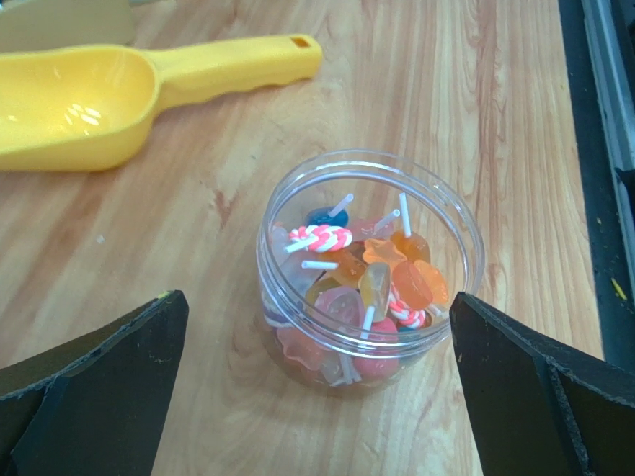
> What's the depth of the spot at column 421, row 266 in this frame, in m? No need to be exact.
0.20 m
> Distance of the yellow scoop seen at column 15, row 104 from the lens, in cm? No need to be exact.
21 cm
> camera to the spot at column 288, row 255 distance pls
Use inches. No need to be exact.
7 in
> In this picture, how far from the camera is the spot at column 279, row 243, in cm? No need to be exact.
18 cm
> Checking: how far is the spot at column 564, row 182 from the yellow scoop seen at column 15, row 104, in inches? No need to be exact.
12 in
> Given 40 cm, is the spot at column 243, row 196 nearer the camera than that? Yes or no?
yes
